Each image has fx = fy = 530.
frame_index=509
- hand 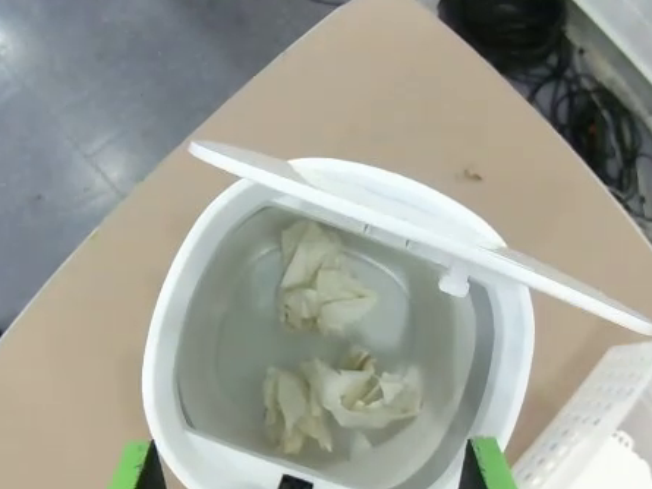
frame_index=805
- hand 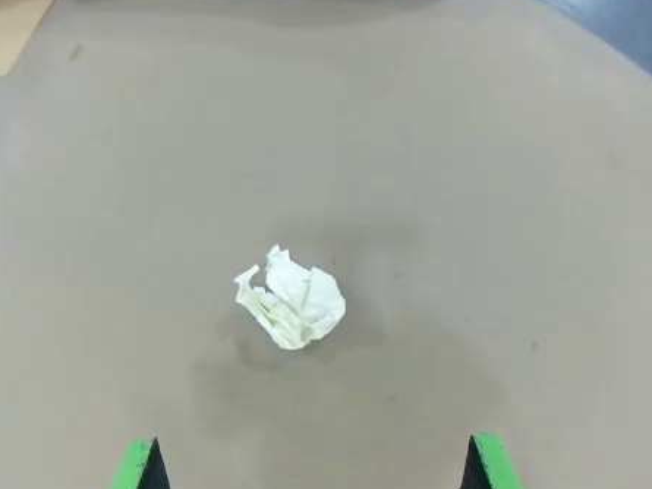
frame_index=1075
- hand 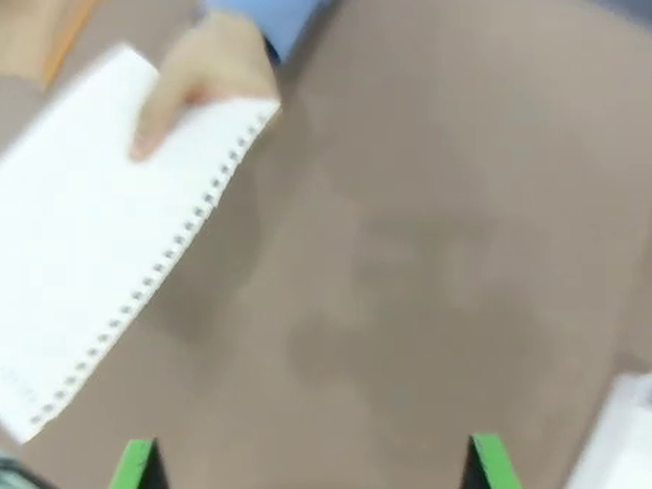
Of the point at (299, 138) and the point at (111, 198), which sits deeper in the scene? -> The point at (299, 138)
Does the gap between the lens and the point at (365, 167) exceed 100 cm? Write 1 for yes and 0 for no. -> 0
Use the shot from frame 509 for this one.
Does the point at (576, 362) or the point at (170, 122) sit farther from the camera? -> The point at (170, 122)
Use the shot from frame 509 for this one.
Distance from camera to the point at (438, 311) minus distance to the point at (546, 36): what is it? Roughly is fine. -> -101 cm
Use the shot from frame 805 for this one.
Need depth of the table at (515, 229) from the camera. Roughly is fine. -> 30 cm
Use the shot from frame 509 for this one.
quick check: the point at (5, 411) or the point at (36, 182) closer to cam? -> The point at (5, 411)
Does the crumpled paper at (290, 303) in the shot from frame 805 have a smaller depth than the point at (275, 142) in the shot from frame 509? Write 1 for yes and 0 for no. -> 1
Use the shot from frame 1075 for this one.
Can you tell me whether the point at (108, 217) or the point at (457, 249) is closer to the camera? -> The point at (108, 217)
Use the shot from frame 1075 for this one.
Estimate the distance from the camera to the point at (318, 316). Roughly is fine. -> 41 cm
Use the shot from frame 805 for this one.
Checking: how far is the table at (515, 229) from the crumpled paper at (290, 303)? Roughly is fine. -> 14 cm
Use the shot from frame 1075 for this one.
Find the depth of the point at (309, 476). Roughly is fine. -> 40 cm
